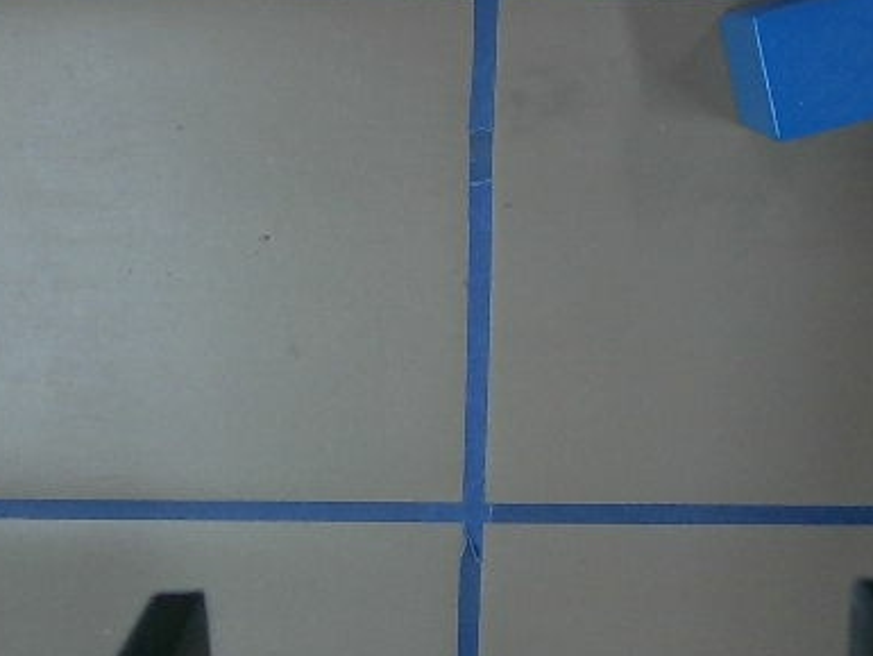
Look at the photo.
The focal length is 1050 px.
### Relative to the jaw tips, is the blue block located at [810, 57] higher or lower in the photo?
The blue block located at [810, 57] is higher in the photo.

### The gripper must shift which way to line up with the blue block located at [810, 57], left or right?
Right, as far as I can tell.

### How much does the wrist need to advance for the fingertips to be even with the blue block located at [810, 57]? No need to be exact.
Something like 0.25 m.

